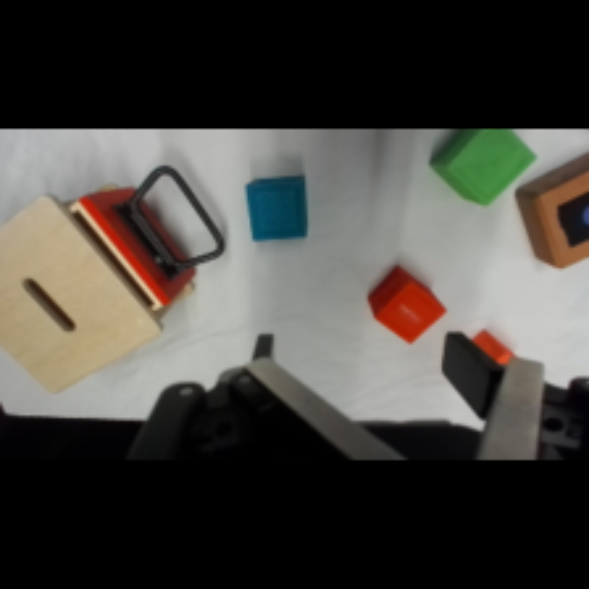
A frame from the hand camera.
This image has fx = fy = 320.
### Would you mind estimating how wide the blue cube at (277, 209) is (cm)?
5.4

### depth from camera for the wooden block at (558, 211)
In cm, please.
30.6

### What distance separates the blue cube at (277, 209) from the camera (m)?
0.311

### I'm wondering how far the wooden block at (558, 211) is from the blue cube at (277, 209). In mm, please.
271

